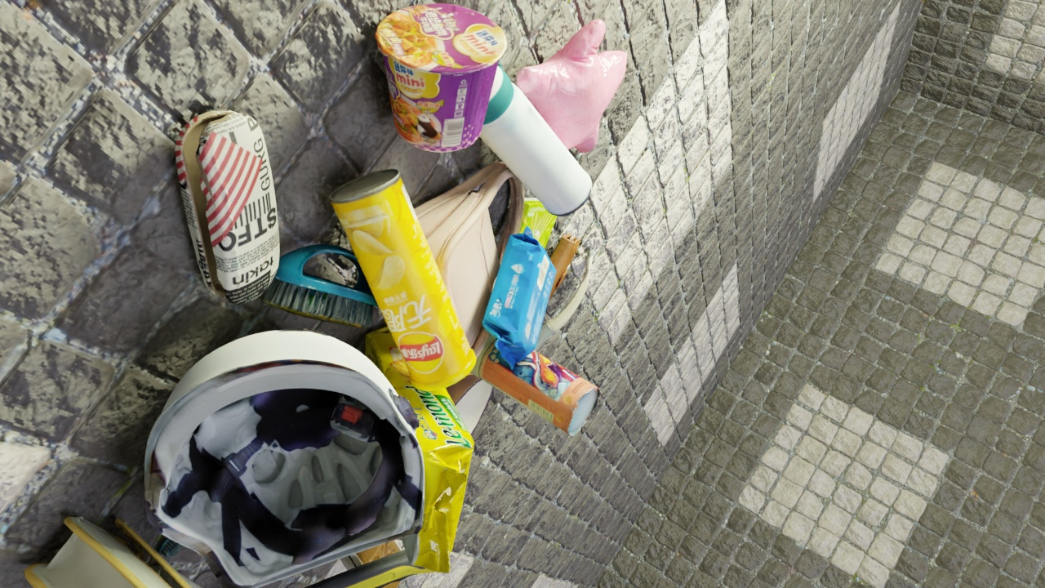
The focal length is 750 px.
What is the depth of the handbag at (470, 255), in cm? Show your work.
Edges: (421, 203), (480, 348)
Actual size parallel to the image plane: about 18.4 cm
Apparent size = sqrt((480 - 421)^2 + (348 - 203)^2) = 157 px
Distance from the camera = focal length * actual size / apparent size = 750 * 18.4 / 157 = 87.9 cm
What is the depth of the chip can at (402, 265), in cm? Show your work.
Edges: (361, 176), (450, 385)
Actual size parallel to the image plane: about 22.1 cm
Apparent size = sqrt((450 - 361)^2 + (385 - 176)^2) = 227 px
Distance from the camera = focal length * actual size / apparent size = 750 * 22.1 / 227 = 73.0 cm
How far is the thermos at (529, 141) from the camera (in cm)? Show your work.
Edges: (491, 90), (585, 201)
Actual size parallel to the image plane: about 16.1 cm
Apparent size = sqrt((585 - 491)^2 + (201 - 90)^2) = 145 px
Distance from the camera = focal length * actual size / apparent size = 750 * 16.1 / 145 = 83.3 cm
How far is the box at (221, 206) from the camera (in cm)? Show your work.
Edges: (210, 110), (248, 301)
Actual size parallel to the image plane: about 15.3 cm
Apparent size = sqrt((248 - 210)^2 + (301 - 110)^2) = 195 px
Distance from the camera = focal length * actual size / apparent size = 750 * 15.3 / 195 = 58.8 cm
